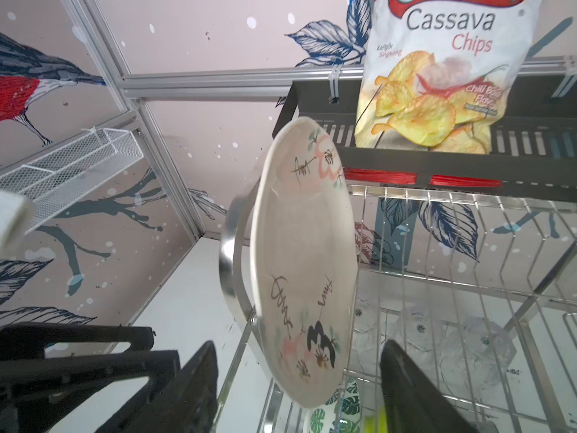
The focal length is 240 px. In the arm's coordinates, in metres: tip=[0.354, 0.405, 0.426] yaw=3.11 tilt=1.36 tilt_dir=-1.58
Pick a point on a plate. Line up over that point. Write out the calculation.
Plate: at (307, 354)
Where the gripper would land: (310, 412)
Error right in the picture ≈ -0.001 m
Error up in the picture ≈ 0.032 m
Picture right, in the arm's axes = (cos(yaw), sin(yaw)) = (cos(3.11), sin(3.11)) = (-1.000, 0.032)
Picture up, in the arm's axes = (-sin(yaw), cos(yaw)) = (-0.032, -1.000)
Move = error right · picture right + error up · picture up = -0.001 · (-1.000, 0.032) + 0.032 · (-0.032, -1.000) = (0.000, -0.032) m
Goal = tip + move = (0.354, 0.405) + (0.000, -0.032) = (0.354, 0.373) m
Distance to move = √(0.000² + (-0.032)²) = 0.032 m
Already lined up (within 0.02 m)? 0.032 ≥ 0.02, so no
